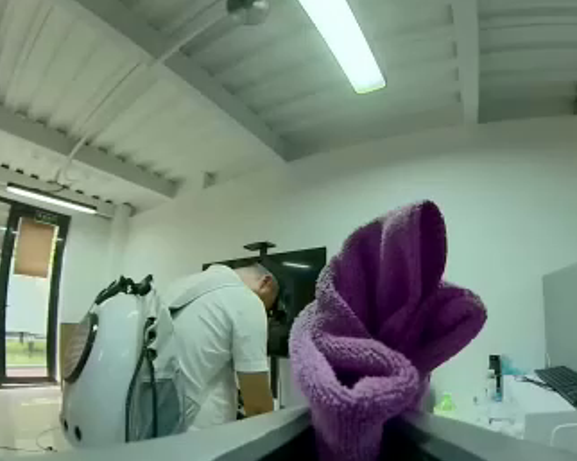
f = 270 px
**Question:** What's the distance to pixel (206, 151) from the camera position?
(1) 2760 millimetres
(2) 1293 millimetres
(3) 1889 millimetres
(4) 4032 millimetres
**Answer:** 1

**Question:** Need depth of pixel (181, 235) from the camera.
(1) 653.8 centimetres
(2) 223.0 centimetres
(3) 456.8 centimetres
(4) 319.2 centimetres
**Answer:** 4

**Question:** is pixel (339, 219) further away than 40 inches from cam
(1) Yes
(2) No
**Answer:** 1

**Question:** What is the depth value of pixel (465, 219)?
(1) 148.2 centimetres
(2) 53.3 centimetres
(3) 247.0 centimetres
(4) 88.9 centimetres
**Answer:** 1

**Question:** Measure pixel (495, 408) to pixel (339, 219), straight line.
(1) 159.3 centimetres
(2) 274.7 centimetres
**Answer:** 1

